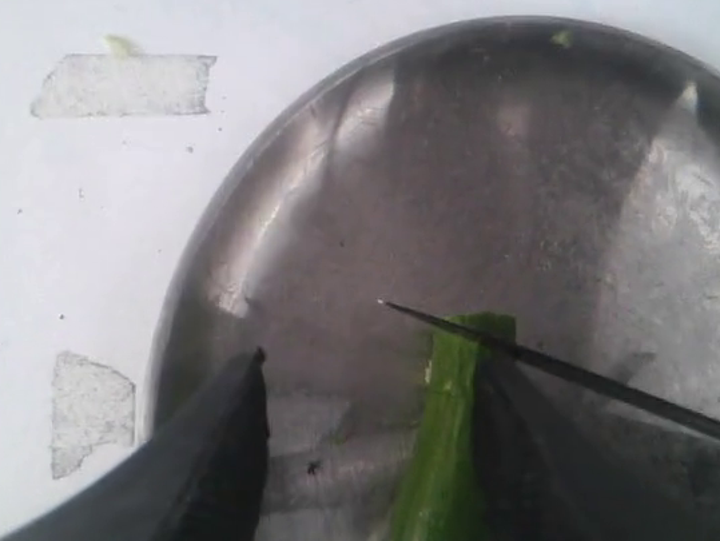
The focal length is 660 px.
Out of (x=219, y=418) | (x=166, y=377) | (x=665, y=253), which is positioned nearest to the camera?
(x=219, y=418)

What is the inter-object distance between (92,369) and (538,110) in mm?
166

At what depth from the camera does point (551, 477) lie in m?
0.08

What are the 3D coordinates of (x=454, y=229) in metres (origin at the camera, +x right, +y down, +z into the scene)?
(0.031, -0.014, 0.214)

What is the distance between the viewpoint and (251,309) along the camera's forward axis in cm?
19.4

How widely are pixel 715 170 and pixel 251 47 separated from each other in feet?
0.56

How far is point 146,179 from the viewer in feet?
0.64

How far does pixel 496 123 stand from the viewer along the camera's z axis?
0.738ft

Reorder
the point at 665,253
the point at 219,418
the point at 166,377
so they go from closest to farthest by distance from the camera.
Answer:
the point at 219,418 < the point at 166,377 < the point at 665,253

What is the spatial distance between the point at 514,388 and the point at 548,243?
0.416 feet

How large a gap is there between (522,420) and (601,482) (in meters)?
0.02

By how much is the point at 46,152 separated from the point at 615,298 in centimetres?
18.4

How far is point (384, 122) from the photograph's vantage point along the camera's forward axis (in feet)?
0.70

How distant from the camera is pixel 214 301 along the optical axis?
0.19 meters

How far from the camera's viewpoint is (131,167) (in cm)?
19.5

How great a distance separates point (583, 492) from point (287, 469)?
0.404 ft

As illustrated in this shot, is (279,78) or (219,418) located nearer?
(219,418)

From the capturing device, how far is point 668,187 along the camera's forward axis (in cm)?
23.5

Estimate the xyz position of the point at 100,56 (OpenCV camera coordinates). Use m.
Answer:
(-0.080, -0.066, 0.201)

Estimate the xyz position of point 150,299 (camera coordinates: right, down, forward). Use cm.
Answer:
(-5.9, 0.8, 18.8)

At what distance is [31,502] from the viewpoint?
0.566 ft

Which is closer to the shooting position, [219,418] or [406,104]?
[219,418]

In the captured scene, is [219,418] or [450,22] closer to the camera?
[219,418]
